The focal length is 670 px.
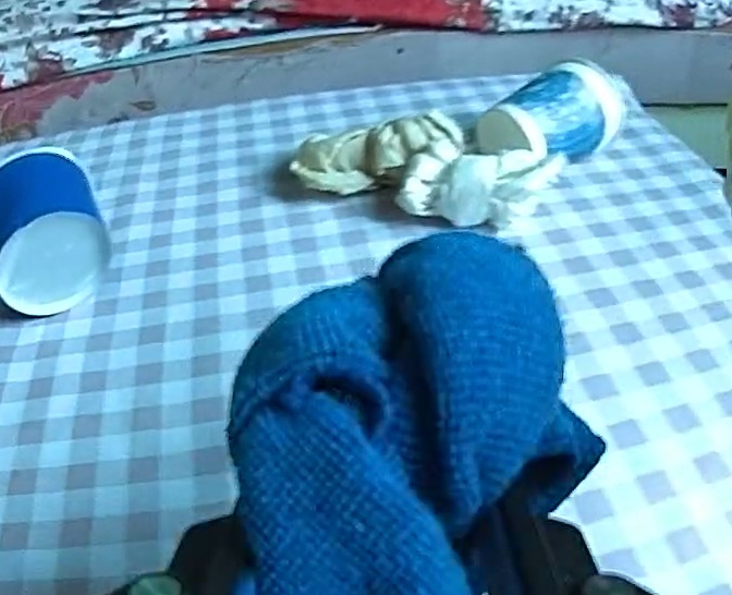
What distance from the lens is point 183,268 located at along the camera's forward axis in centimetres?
37.4

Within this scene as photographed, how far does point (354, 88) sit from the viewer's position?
563 mm

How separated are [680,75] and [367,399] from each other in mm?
746

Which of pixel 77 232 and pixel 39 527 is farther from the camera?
pixel 77 232

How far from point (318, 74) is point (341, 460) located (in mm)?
576

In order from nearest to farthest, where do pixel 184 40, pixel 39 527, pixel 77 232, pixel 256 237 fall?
pixel 39 527
pixel 77 232
pixel 256 237
pixel 184 40

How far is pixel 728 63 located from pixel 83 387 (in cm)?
76.4

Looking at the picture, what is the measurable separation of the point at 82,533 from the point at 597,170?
0.384 meters

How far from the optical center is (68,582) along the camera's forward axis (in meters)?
0.221

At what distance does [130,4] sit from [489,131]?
14.85 inches

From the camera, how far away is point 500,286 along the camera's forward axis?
0.338 ft

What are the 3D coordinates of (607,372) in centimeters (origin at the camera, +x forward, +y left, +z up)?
(29.4, -11.2, -3.5)

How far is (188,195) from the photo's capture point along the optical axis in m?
0.436

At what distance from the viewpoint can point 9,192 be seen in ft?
1.022

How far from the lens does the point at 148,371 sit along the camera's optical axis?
0.310m

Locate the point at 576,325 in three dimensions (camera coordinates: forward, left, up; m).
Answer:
(0.320, -0.104, -0.014)

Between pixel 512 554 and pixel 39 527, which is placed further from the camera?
pixel 39 527

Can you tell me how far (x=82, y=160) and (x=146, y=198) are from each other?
0.328 ft

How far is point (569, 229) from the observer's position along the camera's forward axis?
0.384 m

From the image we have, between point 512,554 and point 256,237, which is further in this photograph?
point 256,237

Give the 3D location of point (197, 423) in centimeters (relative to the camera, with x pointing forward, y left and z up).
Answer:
(28.4, 7.4, -5.5)

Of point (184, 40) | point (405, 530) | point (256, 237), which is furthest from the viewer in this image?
point (184, 40)

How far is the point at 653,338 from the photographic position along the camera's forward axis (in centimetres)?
30.8
